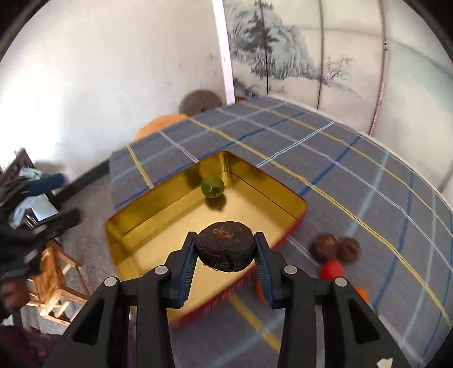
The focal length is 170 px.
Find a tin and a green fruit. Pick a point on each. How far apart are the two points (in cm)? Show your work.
Tin: pixel (158, 226), depth ≈ 25.7 cm
Green fruit: pixel (213, 185), depth ≈ 26.1 cm
Offset across the image ≈ 10.7 cm
Depth offset = 26.1 - 25.7 = 0.4 cm
Distance = sqrt(offset across the image^2 + depth offset^2) = sqrt(10.7^2 + 0.4^2) = 10.7 cm
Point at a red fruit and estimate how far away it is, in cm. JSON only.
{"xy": [331, 269], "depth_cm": 16.2}
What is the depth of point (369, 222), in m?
0.21
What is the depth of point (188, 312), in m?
0.13
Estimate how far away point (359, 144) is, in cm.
36.5
